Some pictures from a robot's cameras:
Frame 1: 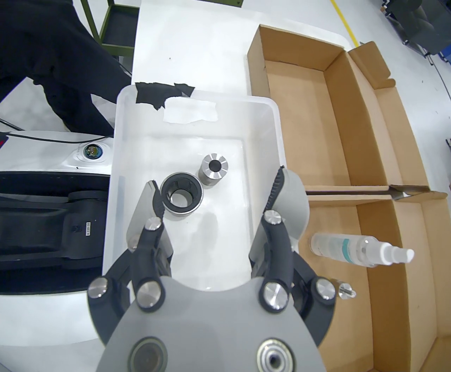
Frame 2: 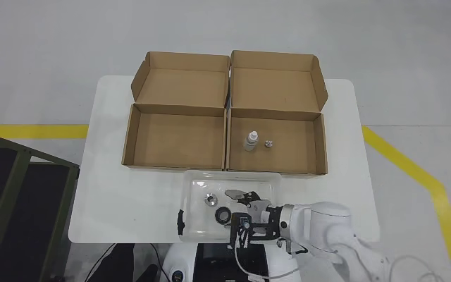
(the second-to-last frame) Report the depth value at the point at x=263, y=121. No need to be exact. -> Its depth is about 24 centimetres.
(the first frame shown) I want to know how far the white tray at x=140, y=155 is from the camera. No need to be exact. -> Roughly 27 centimetres from the viewpoint.
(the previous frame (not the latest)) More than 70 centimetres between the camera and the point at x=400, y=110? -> No
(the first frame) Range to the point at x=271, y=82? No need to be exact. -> Roughly 36 centimetres.
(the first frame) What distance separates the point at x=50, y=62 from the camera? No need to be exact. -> 32 centimetres.
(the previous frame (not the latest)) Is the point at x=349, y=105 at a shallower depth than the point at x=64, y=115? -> Yes
